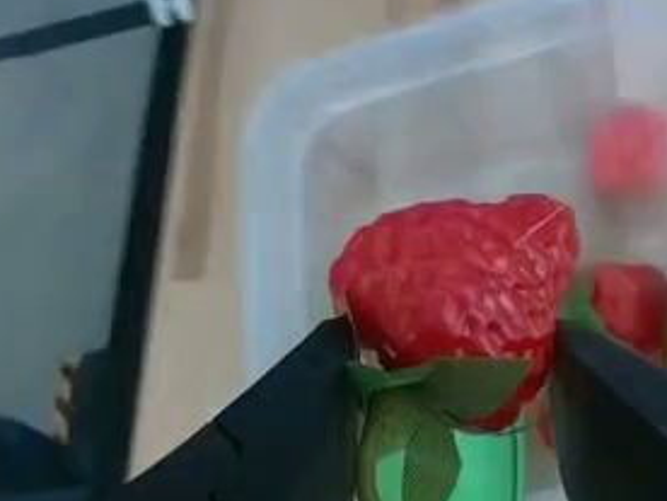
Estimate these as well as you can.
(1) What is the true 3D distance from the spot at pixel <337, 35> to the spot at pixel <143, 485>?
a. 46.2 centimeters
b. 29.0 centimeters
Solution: b
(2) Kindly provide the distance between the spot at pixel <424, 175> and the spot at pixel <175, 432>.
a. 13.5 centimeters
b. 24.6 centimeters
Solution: a
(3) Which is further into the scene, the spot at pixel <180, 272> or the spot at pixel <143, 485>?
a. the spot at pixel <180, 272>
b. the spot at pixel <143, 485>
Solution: a
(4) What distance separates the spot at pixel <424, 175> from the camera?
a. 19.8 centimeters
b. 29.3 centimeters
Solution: b
